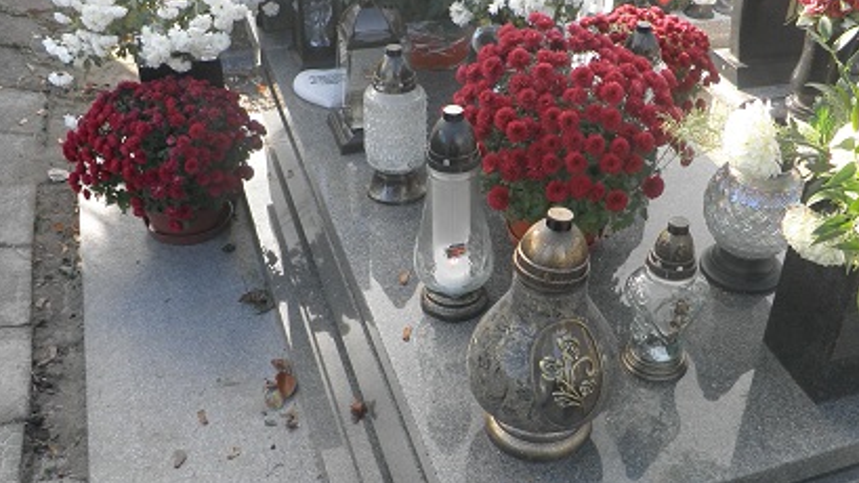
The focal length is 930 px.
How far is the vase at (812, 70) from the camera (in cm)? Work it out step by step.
Endpoints: (814, 38), (789, 116)
True size ≈ 23.2 cm
Size in pixels = √((814 - 789)² + (116 - 38)²) = 82 px
Distance from the camera = focal length · true size / size in pixels = 930 · 23.2 / 82 = 263.1 cm
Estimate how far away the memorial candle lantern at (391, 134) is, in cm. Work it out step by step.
Endpoints: (395, 43), (395, 205)
True size ≈ 30.4 cm
Size in pixels = 205 - 43 = 162 px
Distance from the camera = focal length · true size / size in pixels = 930 · 30.4 / 162 = 174.5 cm
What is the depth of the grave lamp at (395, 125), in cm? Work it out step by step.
Endpoints: (395, 43), (395, 205)
True size ≈ 30.4 cm
Size in pixels = 205 - 43 = 162 px
Distance from the camera = focal length · true size / size in pixels = 930 · 30.4 / 162 = 174.5 cm
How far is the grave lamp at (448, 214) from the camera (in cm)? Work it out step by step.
Endpoints: (453, 105), (453, 321)
True size ≈ 33.8 cm
Size in pixels = 321 - 105 = 216 px
Distance from the camera = focal length · true size / size in pixels = 930 · 33.8 / 216 = 145.5 cm
